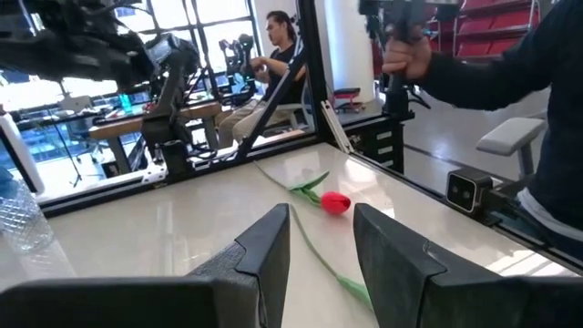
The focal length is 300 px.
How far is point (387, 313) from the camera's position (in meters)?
0.08

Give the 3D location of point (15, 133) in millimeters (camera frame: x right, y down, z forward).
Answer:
(-2791, -333, 2918)

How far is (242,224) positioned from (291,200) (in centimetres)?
9.1

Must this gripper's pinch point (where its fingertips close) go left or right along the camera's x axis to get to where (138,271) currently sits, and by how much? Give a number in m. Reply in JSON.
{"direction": "left", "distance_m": 0.213}

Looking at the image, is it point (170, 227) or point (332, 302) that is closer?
point (332, 302)

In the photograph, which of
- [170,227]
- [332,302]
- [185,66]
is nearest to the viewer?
[332,302]

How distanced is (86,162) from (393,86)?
3.71 m

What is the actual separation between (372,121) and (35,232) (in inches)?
29.43

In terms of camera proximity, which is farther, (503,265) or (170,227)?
(170,227)

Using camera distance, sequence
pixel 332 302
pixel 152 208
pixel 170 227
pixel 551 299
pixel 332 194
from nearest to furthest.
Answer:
pixel 551 299
pixel 332 302
pixel 332 194
pixel 170 227
pixel 152 208

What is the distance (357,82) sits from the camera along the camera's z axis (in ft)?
13.97

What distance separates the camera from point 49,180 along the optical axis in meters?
3.13

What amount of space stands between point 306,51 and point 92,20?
0.41 metres

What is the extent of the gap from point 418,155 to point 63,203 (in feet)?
8.45

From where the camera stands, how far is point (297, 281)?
1.059 ft

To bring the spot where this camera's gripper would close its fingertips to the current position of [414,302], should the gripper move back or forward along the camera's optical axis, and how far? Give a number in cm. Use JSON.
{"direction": "back", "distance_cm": 4.7}

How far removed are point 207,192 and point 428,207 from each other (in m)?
0.40

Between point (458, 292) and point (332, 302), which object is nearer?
point (458, 292)

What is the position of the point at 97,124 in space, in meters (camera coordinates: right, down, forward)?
(-1.226, -0.265, 1.824)

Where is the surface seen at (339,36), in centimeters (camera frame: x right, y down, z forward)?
(61.7, -178.7, 404.6)

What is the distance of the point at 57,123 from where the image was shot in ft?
10.52

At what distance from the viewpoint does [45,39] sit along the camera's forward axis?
375 mm

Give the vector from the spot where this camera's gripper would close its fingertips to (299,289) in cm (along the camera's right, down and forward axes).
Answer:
(-0.5, 11.1, 20.3)

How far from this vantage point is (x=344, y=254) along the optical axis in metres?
0.35

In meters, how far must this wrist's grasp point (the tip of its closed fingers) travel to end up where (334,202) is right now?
0.31

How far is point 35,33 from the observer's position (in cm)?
37.3

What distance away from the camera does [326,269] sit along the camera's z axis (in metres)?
0.33
